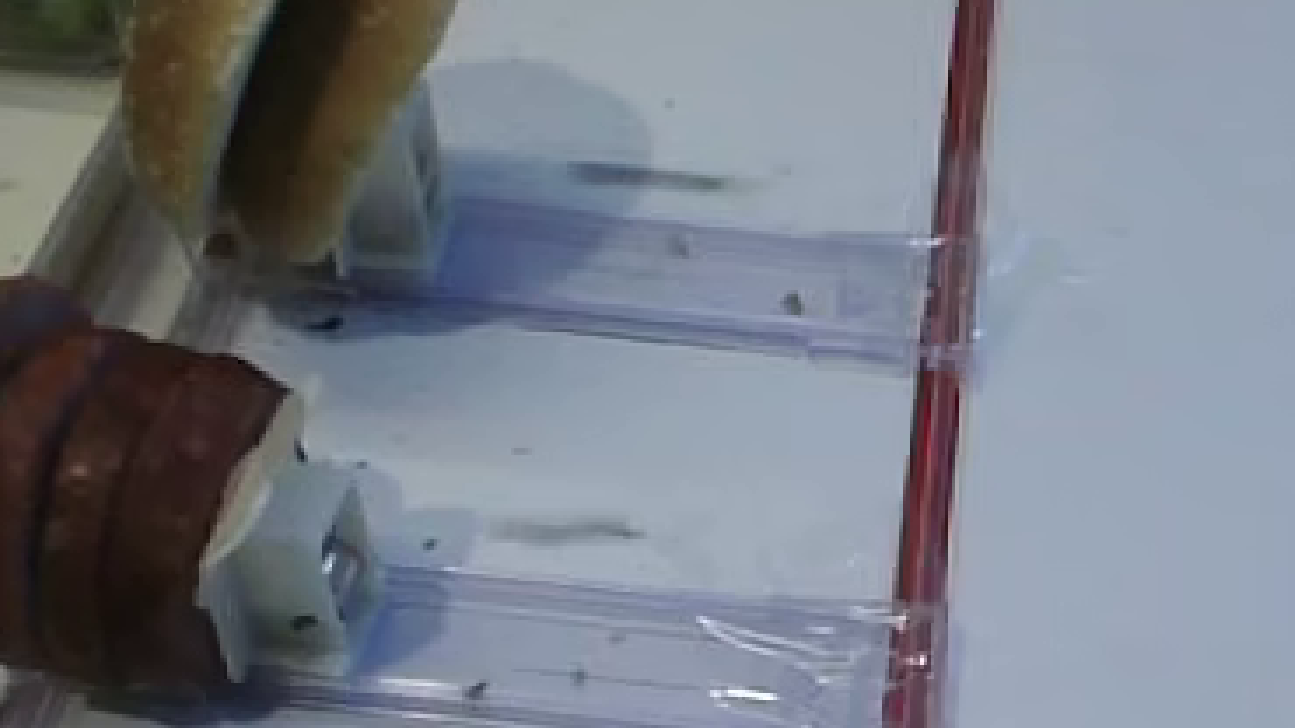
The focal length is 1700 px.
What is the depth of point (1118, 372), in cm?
39.4
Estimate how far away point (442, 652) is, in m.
0.342
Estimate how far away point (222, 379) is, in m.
0.310
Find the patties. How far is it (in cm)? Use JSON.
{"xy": [47, 484], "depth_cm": 29.1}
